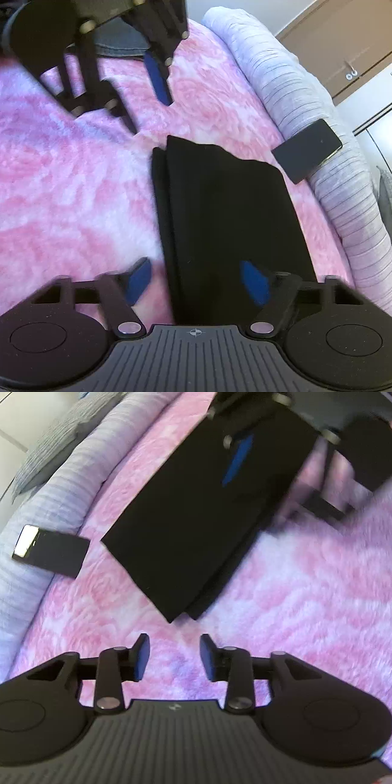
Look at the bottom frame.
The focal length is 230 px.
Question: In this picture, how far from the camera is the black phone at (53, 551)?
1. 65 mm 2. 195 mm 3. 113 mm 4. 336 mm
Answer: 4.

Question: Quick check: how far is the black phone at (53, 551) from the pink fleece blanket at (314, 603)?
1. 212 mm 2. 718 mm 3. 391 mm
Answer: 3.

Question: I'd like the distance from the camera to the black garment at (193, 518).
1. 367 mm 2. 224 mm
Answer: 2.

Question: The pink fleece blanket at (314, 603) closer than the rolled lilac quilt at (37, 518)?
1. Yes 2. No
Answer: 1.

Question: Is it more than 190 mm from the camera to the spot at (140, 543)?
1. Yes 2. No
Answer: 1.

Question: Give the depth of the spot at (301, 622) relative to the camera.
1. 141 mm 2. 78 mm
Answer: 1.

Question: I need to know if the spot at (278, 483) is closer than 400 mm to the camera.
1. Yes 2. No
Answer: 1.

